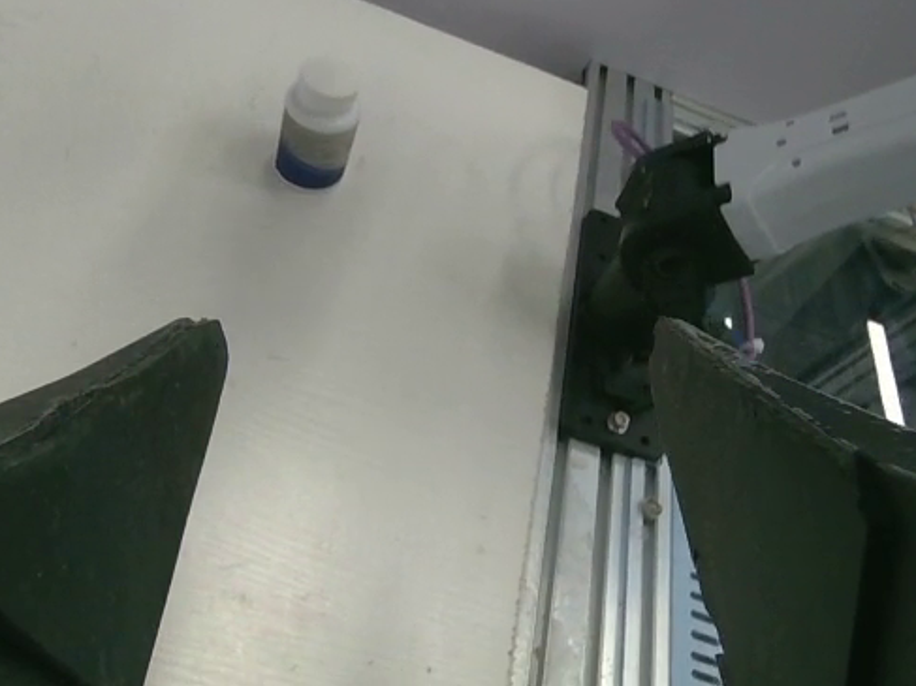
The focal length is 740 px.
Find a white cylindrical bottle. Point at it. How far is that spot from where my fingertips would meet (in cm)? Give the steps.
Where the fingertips would meet: at (432, 337), depth ≈ 14.9 cm
White cylindrical bottle: at (320, 126), depth ≈ 46.8 cm
Forward = object depth - fingertip depth = 46.8 - 14.9 = 31.9 cm
Right of the fingertips ≈ -7.0 cm
Down from the fingertips ≈ -9.5 cm
Distance = √(forward² + right² + down²) = √(31.9² + (-7.0)² + (-9.5)²) = 34.0 cm
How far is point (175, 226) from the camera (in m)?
0.469
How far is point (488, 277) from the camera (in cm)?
51.9
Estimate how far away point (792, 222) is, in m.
0.392
